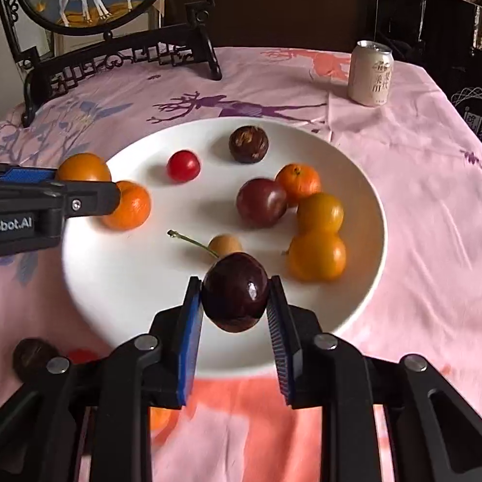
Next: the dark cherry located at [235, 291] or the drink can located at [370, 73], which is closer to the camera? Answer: the dark cherry
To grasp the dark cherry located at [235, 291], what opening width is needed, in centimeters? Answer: approximately 2.7 centimeters
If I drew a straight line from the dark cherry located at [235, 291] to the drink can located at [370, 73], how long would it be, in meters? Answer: approximately 0.386 meters
